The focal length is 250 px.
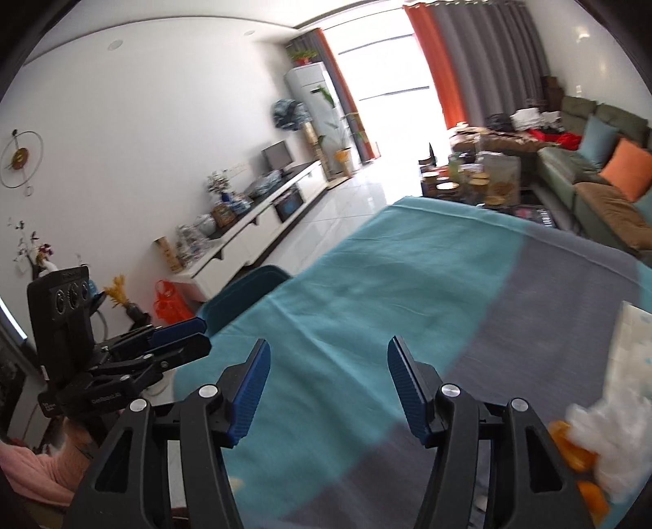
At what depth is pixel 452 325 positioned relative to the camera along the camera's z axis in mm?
194

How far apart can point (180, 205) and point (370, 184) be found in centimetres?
204.3

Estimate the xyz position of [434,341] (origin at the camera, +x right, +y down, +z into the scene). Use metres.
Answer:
(0.088, 0.049, 0.191)

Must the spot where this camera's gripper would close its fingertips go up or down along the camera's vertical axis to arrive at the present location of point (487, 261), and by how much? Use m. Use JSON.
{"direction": "up", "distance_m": 0.058}

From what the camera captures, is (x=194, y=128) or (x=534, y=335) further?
(x=194, y=128)

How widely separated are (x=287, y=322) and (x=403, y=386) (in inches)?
7.53

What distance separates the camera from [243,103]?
213.1cm

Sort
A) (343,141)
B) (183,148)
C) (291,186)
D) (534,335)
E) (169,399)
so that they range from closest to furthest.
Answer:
(534,335), (169,399), (183,148), (291,186), (343,141)

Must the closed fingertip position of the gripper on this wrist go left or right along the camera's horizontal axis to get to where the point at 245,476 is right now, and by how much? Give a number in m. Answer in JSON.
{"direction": "left", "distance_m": 0.065}

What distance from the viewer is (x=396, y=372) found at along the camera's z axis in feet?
0.333

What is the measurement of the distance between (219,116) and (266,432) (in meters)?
2.677

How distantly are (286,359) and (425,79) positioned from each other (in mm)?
3892

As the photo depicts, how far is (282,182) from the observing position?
2422mm

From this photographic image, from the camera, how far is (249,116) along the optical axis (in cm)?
224.0

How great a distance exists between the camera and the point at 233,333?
0.281 m

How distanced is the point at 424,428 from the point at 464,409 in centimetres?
1.4

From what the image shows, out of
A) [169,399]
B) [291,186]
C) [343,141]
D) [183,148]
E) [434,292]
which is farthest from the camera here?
[343,141]

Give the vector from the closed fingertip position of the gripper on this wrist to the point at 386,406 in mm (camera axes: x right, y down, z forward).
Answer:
(41, 55, 34)

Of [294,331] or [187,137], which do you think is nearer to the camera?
[294,331]

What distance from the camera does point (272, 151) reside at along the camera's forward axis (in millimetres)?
2501

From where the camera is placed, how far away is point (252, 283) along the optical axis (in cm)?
50.7

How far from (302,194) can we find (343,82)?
6.452 feet

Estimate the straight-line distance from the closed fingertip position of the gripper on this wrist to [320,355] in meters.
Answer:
0.095

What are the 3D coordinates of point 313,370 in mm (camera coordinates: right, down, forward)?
(-13, 78, 210)

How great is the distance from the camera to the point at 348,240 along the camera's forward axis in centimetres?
34.8

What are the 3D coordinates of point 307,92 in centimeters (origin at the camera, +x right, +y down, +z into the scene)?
(-27.6, -250.3, 261.9)

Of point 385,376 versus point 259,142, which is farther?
point 259,142
